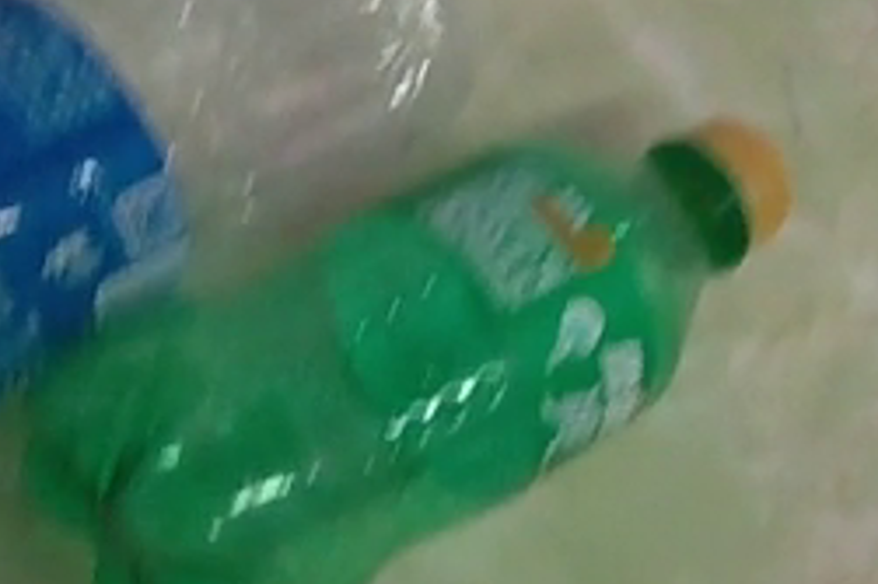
Q1. is the green bottle thinner than 10 centimetres across
[A] Yes
[B] No
A1. [A]

